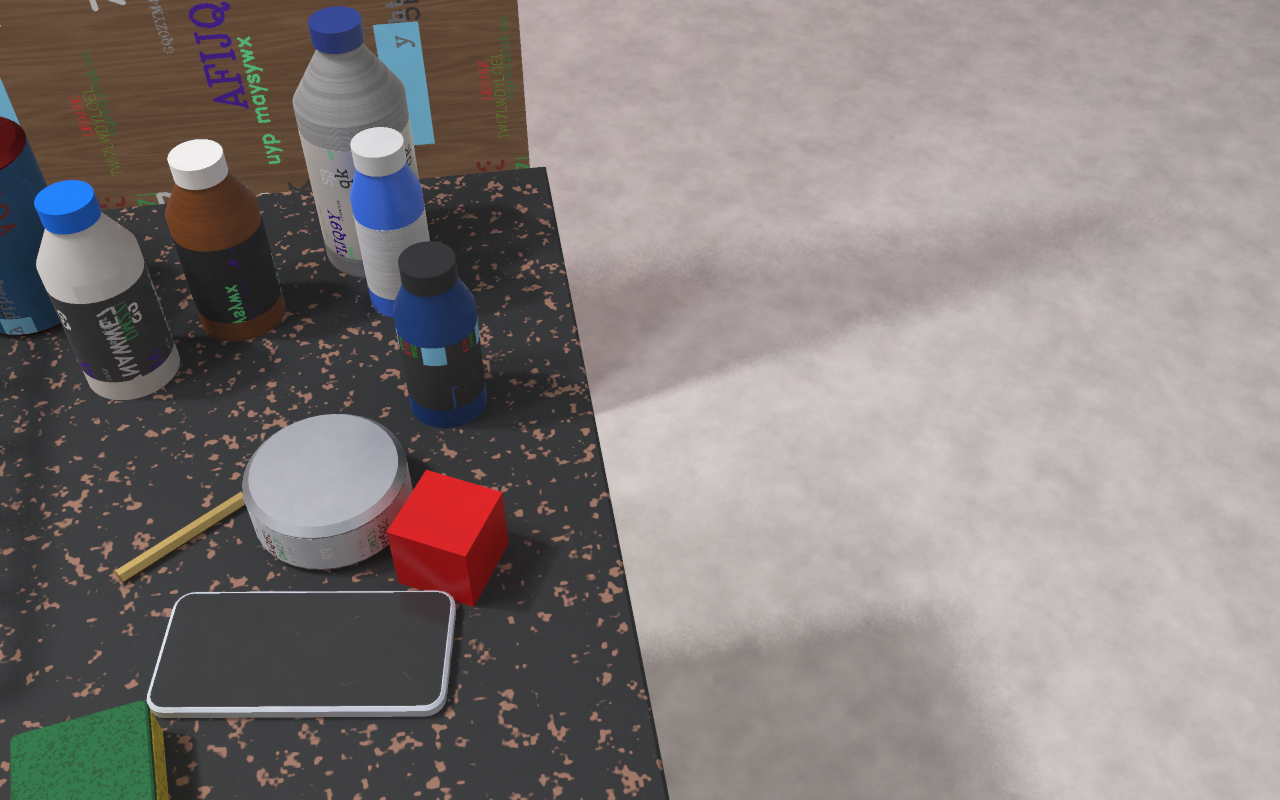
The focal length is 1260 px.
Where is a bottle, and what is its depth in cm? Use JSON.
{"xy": [385, 210], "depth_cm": 72.6}
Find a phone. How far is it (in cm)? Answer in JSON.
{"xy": [305, 655], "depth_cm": 60.8}
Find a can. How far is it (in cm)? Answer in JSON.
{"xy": [326, 490], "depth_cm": 64.4}
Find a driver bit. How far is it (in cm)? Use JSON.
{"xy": [180, 538], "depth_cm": 65.9}
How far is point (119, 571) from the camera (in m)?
0.643
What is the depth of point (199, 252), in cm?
72.0
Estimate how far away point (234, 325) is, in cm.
76.1
